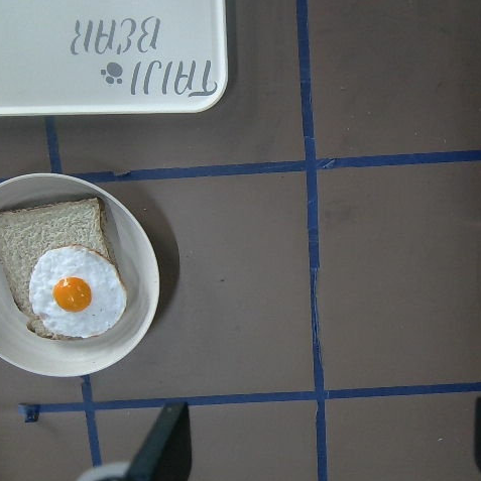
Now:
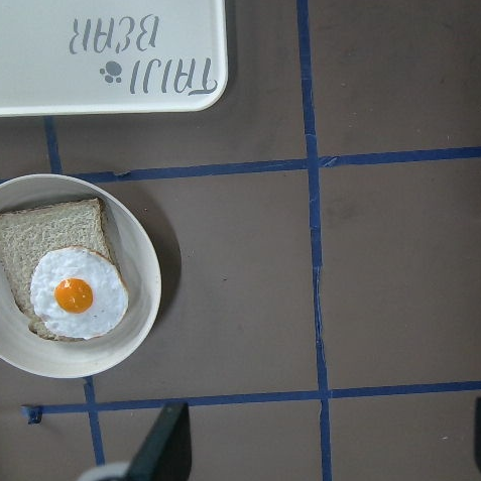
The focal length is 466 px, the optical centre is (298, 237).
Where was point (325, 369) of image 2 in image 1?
[321, 370]
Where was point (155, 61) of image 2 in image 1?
[156, 62]
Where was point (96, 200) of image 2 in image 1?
[95, 199]
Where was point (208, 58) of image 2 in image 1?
[208, 61]
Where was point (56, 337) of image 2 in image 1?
[54, 335]
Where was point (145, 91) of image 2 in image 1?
[146, 92]
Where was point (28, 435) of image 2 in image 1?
[25, 433]
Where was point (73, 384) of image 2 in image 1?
[70, 383]
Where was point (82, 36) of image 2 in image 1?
[83, 37]
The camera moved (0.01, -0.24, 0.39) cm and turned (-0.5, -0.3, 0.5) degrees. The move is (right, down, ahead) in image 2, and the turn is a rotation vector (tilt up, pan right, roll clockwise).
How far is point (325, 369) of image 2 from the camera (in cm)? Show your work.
Same point in image 1: (321, 370)
Lens distortion: small
Corrected for the turn = (321, 370) rotated by (0.5, 0.3, -0.5) degrees = (325, 365)
Disparity in y = 365 - 369 = -4 px, too small to triangulate
Depth by eye ≈ 48.2 cm
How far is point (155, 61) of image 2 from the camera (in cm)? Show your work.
Same point in image 1: (156, 62)
Lens distortion: small
Corrected for the turn = (156, 62) rotated by (0.5, 0.3, -0.5) degrees = (157, 59)
Disparity in x = 157 - 155 = 2 px, too small to triangulate
Depth by eye ≈ 42.6 cm
